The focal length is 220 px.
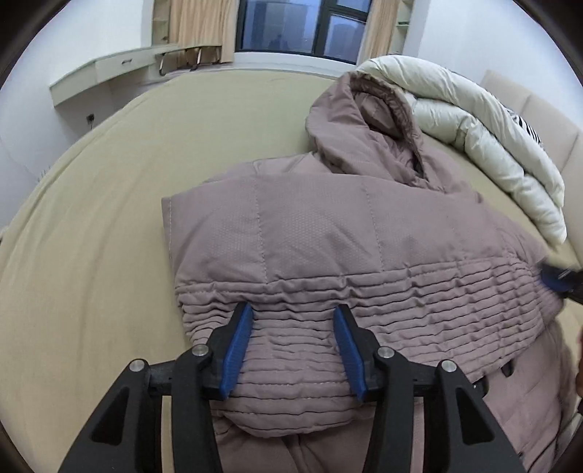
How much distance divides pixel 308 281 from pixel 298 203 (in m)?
0.05

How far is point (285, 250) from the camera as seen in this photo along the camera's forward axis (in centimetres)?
12.5

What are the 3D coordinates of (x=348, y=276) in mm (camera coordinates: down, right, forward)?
(14, 32, 123)

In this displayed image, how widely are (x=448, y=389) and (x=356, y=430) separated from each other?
6.6 centimetres

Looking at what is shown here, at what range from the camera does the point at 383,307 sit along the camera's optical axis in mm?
121

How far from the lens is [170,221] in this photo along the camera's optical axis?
0.15 meters

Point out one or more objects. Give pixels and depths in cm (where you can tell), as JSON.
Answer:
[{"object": "window", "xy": [302, 26]}, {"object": "beige bed", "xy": [109, 218], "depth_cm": 18.2}, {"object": "wall shelf", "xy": [109, 73]}, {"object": "mauve quilted hooded coat", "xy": [328, 237], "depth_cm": 12.7}, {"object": "rolled white duvet", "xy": [473, 120]}]

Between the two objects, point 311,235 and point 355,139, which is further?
point 355,139

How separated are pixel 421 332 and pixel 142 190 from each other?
0.30 metres

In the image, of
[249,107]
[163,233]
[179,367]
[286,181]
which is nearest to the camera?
[179,367]

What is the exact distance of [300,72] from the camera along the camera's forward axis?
145.3 cm

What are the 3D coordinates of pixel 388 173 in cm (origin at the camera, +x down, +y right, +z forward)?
(-8.1, 10.0, 20.5)

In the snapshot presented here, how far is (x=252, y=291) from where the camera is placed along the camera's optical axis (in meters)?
0.12

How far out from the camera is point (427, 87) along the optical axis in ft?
1.56

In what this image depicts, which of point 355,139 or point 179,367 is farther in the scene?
point 355,139

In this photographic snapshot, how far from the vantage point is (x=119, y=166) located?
9.63 inches

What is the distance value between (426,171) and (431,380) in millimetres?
274

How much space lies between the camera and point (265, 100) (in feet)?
1.61
